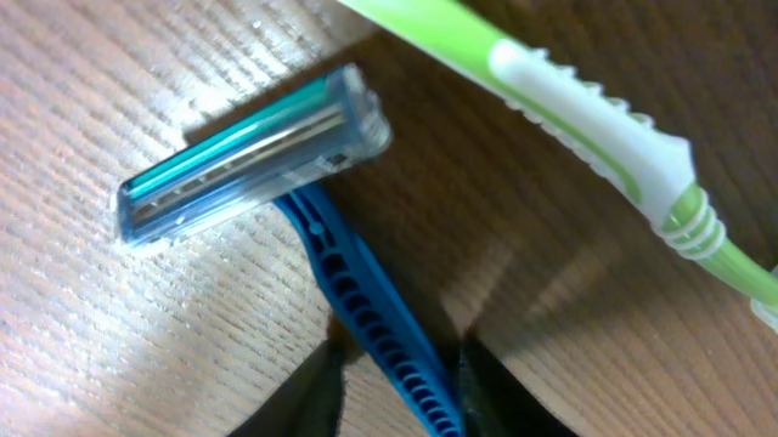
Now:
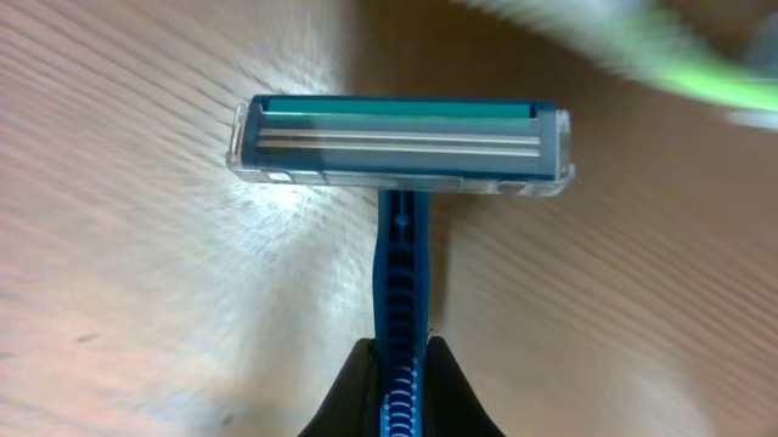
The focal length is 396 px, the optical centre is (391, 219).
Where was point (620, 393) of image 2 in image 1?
out of view
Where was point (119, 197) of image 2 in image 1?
out of view
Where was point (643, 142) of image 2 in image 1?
[652, 305]
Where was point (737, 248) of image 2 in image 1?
[701, 417]
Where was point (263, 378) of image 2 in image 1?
out of view
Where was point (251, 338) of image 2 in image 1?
[134, 397]
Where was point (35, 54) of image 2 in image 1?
out of view
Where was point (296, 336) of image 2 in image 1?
[193, 406]
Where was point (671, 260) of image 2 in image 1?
[634, 414]
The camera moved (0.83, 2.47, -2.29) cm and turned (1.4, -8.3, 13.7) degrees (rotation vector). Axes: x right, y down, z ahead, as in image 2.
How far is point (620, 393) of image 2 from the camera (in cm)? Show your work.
Same point in image 1: out of view, so can't triangulate
Depth by eye ≈ 15.0 cm
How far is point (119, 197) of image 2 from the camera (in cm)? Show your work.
Same point in image 1: out of view, so can't triangulate
Depth by eye ≈ 11.3 cm
